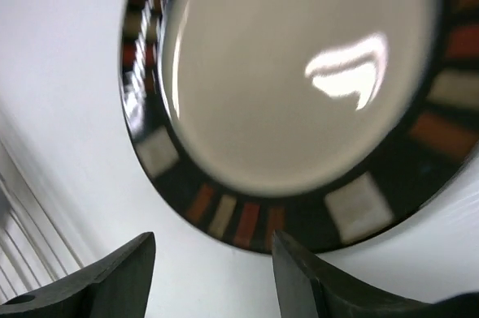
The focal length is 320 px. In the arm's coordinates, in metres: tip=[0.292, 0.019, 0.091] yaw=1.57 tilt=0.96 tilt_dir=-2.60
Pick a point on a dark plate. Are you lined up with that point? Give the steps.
Dark plate: at (428, 148)
Going straight down, the gripper lands at: (264, 223)
Gap right in the image ≈ 0.080 m
Gap up in the image ≈ 0.040 m
Image right, in the arm's axes = (cos(yaw), sin(yaw)) = (cos(1.57), sin(1.57)) = (0.001, 1.000)
Image up, in the arm's axes = (-sin(yaw), cos(yaw)) = (-1.000, 0.001)
Move = gap right × image right + gap up × image up = 0.080 × (0.001, 1.000) + 0.040 × (-1.000, 0.001) = (-0.040, 0.080) m
Target = tip + move = (0.292, 0.019) + (-0.040, 0.080) = (0.252, 0.099) m
Distance to move = √((-0.040)² + 0.080²) = 0.089 m
Lined up (within 0.02 m)? 0.089 ≥ 0.02, so no
